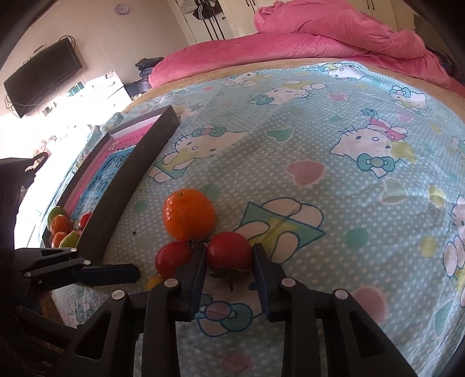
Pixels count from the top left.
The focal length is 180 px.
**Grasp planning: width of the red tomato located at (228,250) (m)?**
About 0.028 m, judging by the image.

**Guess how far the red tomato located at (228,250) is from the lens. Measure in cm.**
The red tomato located at (228,250) sits about 10.5 cm away.

